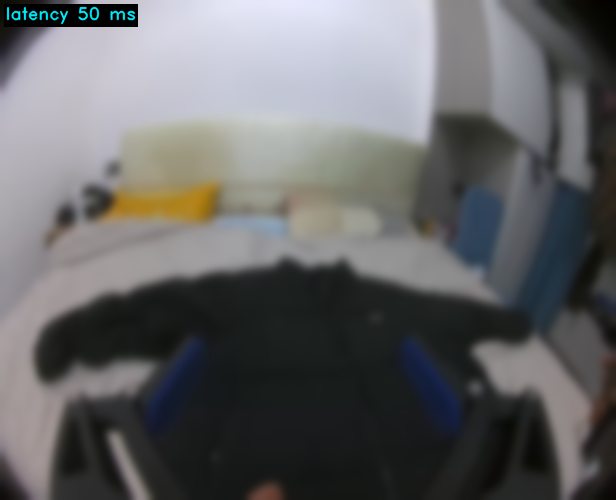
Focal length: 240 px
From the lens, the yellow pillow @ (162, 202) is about 954 mm away.
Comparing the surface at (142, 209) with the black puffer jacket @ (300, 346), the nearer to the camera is the black puffer jacket @ (300, 346).
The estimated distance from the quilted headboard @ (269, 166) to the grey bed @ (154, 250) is 696 mm.
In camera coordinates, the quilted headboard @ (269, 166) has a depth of 1095 mm.
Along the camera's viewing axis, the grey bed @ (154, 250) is 682 mm out.
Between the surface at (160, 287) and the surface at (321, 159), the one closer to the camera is the surface at (160, 287).
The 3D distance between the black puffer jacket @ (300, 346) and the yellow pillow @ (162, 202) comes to 993 mm.
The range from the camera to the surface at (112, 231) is 713 mm.
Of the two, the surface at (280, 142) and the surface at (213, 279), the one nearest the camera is the surface at (213, 279).
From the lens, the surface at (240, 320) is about 427 mm away.
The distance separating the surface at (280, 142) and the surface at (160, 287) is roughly 941 mm.
